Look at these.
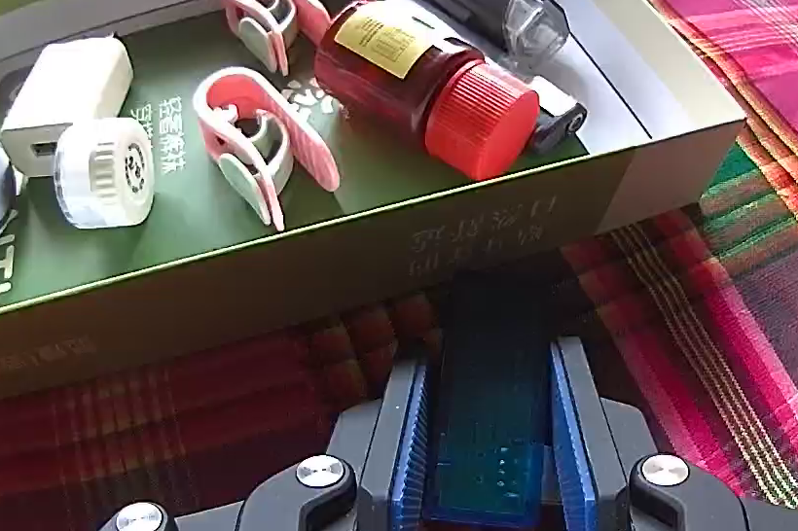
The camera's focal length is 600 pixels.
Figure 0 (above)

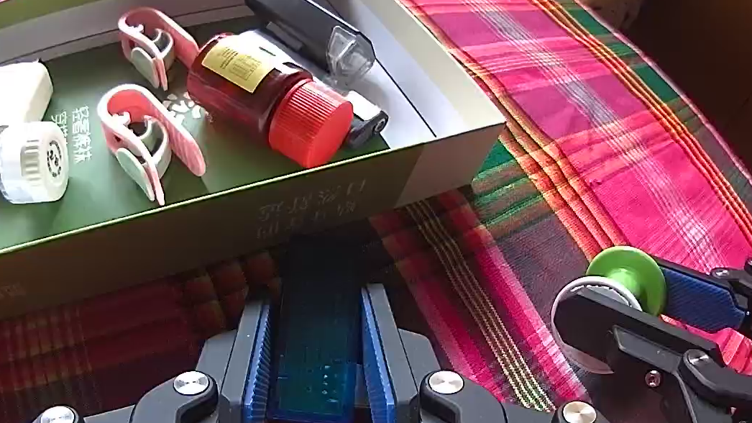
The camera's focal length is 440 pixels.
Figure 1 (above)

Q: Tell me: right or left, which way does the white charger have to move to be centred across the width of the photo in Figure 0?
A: right
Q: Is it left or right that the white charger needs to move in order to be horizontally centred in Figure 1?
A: right
